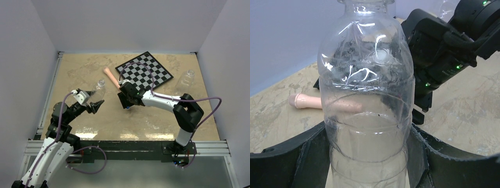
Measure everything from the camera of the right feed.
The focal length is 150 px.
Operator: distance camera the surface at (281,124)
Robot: Somewhere near 453mm.
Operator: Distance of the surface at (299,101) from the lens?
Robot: Roughly 459mm from the viewpoint.
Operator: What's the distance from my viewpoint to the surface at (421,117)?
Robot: 312mm from the camera.
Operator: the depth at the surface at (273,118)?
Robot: The surface at (273,118) sits about 470mm away.
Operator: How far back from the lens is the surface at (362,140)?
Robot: I'd say 91mm.
